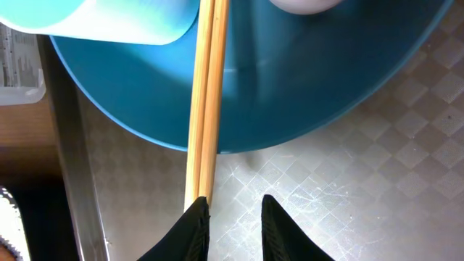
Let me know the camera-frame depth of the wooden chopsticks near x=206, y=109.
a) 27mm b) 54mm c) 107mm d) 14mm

c)

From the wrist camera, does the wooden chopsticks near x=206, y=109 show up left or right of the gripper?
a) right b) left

b)

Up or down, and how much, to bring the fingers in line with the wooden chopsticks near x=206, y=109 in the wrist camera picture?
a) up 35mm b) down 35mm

a)

